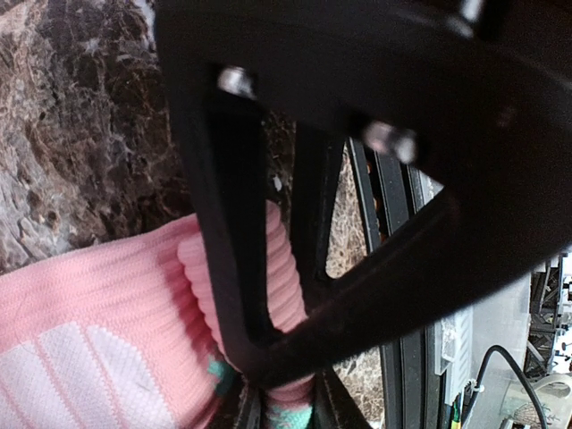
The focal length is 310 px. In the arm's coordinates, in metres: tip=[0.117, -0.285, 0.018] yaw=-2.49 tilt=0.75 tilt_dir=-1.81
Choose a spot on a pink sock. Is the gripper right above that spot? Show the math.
Pink sock: at (108, 346)
Spot straight below the gripper: (286, 378)
Error right in the picture ≈ -0.054 m
Error up in the picture ≈ 0.022 m
Picture right, in the arm's axes = (cos(yaw), sin(yaw)) = (cos(-2.49), sin(-2.49)) = (-0.795, -0.606)
Picture up, in the arm's axes = (-sin(yaw), cos(yaw)) = (0.606, -0.795)
Move = error right × picture right + error up × picture up = -0.054 × (-0.795, -0.606) + 0.022 × (0.606, -0.795) = (0.056, 0.015) m
New position = tip + move = (0.117, -0.285) + (0.056, 0.015) = (0.173, -0.270) m
Distance to move = √(0.056² + 0.015²) = 0.058 m
Lined up (within 0.02 m)? 0.058 ≥ 0.02, so no
